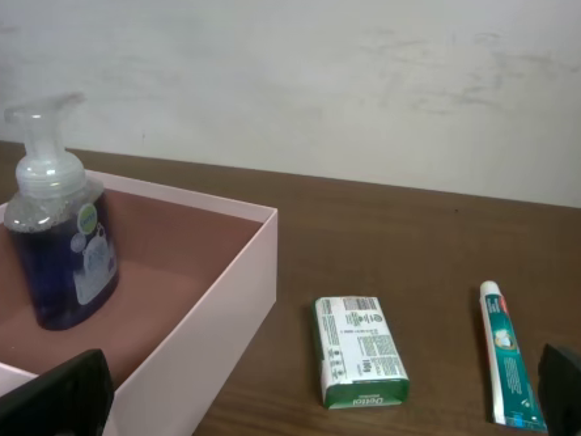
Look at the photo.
**What gripper opening do I need for the green-and-white carton near 363,371?**
I'd estimate 5.3 cm.

**From the camera, how far is the bottle near 58,224?**
29.5 cm, roughly.

**Kindly provide the distance between the green-and-white carton near 363,371 and the bottle near 58,224.**
Straight line: 23.3 cm.

